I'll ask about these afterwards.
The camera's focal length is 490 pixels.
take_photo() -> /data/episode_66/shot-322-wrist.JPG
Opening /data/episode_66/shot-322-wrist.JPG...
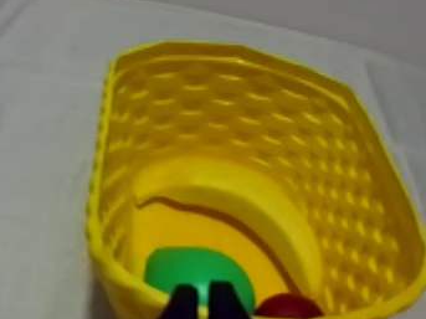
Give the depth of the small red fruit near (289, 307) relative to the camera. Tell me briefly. Somewhere near 26.8 cm.
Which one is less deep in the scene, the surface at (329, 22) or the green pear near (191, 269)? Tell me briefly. The green pear near (191, 269) is nearer the lens.
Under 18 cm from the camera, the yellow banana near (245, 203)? No.
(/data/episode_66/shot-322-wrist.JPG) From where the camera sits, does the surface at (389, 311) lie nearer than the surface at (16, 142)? Yes.
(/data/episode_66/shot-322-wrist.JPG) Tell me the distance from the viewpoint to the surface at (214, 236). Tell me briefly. The depth is 34.0 cm.
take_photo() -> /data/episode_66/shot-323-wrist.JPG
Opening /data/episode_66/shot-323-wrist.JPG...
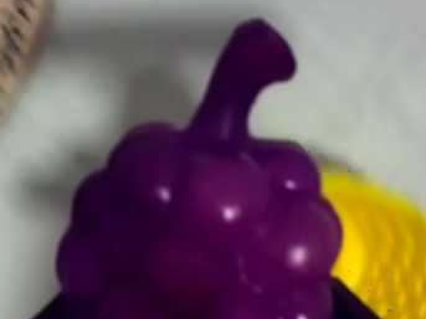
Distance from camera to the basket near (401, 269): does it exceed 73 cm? No.
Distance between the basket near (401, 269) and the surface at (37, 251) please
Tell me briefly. They're about 25.6 cm apart.
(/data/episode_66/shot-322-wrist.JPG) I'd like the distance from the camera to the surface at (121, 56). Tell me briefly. Around 29.9 cm.
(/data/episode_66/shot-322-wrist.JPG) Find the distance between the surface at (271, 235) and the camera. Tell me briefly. I'd say 34.1 cm.
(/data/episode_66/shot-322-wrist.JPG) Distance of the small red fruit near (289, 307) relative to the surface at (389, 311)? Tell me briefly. ~8.0 cm
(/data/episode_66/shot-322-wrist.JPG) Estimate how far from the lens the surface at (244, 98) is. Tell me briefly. Roughly 36.5 cm from the viewpoint.
